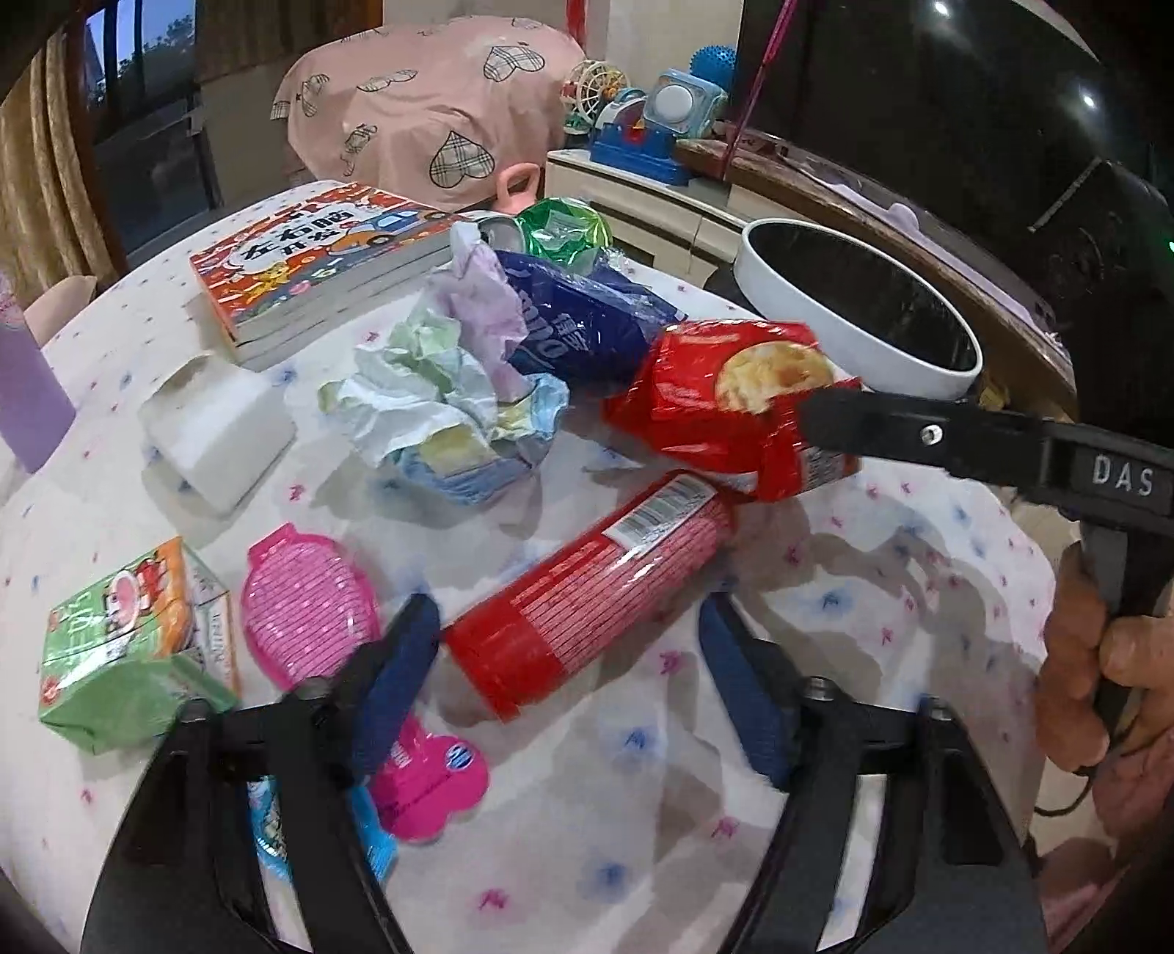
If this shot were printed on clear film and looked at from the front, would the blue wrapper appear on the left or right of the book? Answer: right
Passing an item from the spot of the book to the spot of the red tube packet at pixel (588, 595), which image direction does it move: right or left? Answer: right
